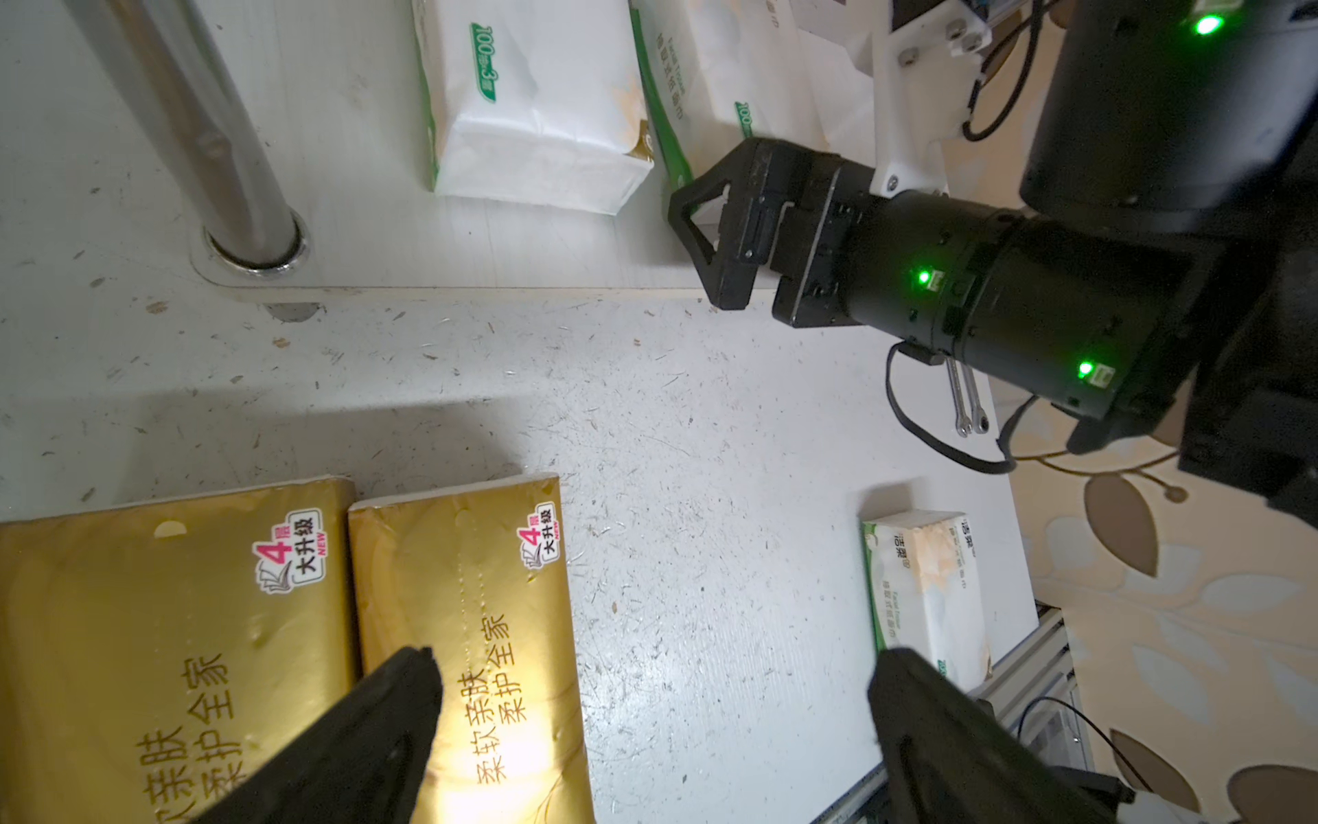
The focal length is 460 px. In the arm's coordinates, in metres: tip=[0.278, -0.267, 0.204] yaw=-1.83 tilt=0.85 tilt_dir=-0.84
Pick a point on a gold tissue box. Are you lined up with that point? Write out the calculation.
Gold tissue box: pixel (460, 562)
Spot straight below the gripper: (512, 595)
Offset right in the image ~ -0.020 m
Offset up in the image ~ 0.013 m
Image right, in the arm's axes = (cos(yaw), sin(yaw)) = (cos(-1.83), sin(-1.83)) = (-0.256, -0.967)
Image up, in the arm's axes = (-sin(yaw), cos(yaw)) = (0.967, -0.256)
Move = offset right * image right + offset up * image up = -0.020 * (-0.256, -0.967) + 0.013 * (0.967, -0.256) = (0.018, 0.016) m
Target = tip + move = (0.278, -0.267) + (0.018, 0.016) = (0.296, -0.251) m
Length of the move = sqrt(0.018**2 + 0.016**2) = 0.024 m
Lined up (within 0.02 m)? 0.024 >= 0.02, so no
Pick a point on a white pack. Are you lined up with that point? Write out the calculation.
White pack: pixel (533, 78)
Spot straight below the gripper: (512, 595)
Offset right in the image ~ -0.017 m, after correcting for the viewing angle (in raw pixels, the point is right of the landing spot)
Offset up in the image ~ 0.182 m
Image right, in the arm's axes = (cos(yaw), sin(yaw)) = (cos(-1.83), sin(-1.83)) = (-0.256, -0.967)
Image up, in the arm's axes = (-sin(yaw), cos(yaw)) = (0.967, -0.256)
Move = offset right * image right + offset up * image up = -0.017 * (-0.256, -0.967) + 0.182 * (0.967, -0.256) = (0.180, -0.030) m
Target = tip + move = (0.278, -0.267) + (0.180, -0.030) = (0.458, -0.297) m
Length of the move = sqrt(0.180**2 + (-0.030)**2) = 0.182 m
Lined up (within 0.02 m)? 0.182 >= 0.02, so no
